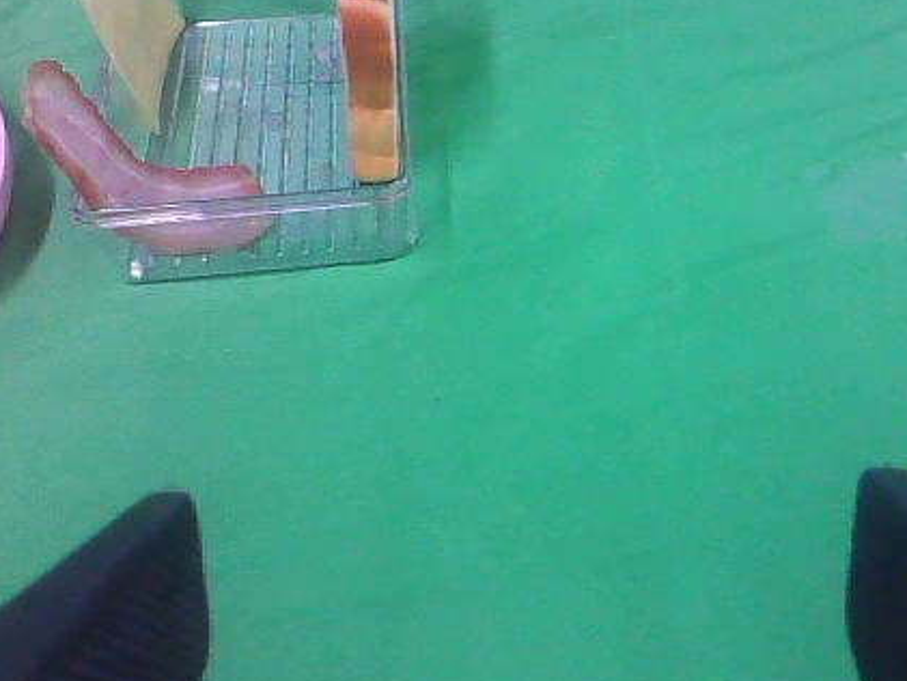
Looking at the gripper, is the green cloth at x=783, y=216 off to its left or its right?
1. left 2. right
2
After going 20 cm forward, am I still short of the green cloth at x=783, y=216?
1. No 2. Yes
2
